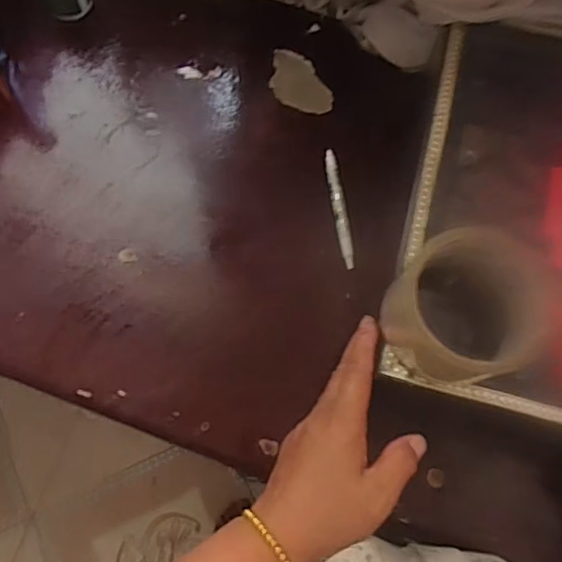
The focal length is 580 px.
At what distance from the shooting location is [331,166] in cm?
55.8

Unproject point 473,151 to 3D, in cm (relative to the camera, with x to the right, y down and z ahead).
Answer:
(14.4, -9.7, 43.7)

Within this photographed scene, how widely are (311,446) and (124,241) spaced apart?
27.7 cm

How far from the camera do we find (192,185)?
0.559m

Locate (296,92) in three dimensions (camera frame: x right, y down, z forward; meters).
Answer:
(0.015, -0.192, 0.584)

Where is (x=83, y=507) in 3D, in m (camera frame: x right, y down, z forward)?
(-0.423, 0.482, 1.220)

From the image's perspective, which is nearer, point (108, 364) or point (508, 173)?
point (508, 173)

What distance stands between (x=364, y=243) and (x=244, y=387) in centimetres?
17.0

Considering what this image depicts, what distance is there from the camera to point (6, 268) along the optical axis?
1.712 ft

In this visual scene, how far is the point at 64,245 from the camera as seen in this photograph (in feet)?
1.736

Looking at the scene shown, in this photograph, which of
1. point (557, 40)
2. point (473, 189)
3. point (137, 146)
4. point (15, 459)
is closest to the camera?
point (473, 189)

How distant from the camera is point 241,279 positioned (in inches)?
20.89

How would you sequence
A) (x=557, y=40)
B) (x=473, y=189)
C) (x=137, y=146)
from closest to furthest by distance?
(x=473, y=189)
(x=557, y=40)
(x=137, y=146)

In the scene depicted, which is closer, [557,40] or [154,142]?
[557,40]

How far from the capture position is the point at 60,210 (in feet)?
1.773

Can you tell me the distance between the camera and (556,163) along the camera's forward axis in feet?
1.429

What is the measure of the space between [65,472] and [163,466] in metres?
0.210

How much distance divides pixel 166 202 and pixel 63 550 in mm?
962

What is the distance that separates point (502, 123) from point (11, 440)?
1.185 meters

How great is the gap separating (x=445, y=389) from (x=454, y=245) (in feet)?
0.323

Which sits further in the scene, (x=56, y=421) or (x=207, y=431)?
(x=56, y=421)

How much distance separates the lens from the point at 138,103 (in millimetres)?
579

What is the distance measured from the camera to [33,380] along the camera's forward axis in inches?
19.51
